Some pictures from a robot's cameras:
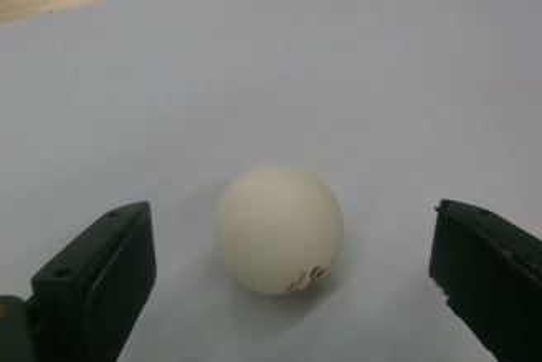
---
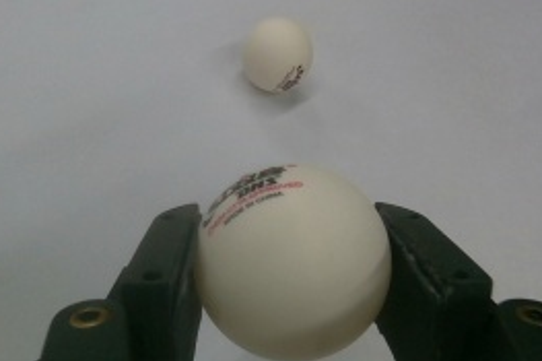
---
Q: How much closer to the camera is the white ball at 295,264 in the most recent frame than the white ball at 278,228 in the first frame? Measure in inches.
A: 1.1
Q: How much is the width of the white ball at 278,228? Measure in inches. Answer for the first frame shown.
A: 1.4
